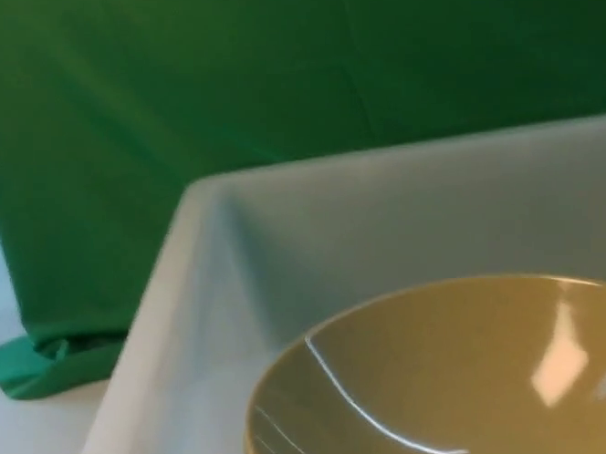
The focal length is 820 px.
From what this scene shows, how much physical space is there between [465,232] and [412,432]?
0.243 metres

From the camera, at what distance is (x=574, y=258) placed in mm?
657

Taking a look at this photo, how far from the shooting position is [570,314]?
45.7 centimetres

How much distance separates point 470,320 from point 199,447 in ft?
0.564

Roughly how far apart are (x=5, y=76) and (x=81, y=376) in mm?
253

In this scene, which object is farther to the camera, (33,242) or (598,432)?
(33,242)

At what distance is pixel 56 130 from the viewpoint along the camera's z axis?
2.330 ft

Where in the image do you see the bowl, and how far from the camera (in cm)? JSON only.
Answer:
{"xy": [479, 410], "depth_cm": 45.6}

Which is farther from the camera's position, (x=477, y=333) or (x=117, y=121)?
(x=117, y=121)

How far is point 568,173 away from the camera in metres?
0.636

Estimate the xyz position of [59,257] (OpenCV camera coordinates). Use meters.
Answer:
(-0.209, 0.027, 0.750)

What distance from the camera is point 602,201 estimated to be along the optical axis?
2.103 ft

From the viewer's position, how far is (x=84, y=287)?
759 millimetres

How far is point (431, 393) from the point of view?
1.526ft

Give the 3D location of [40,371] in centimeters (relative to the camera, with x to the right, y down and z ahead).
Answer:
(-22.1, 12.3, 73.4)

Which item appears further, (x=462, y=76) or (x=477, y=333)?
(x=462, y=76)

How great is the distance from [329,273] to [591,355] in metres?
0.275

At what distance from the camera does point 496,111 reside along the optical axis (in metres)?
0.676
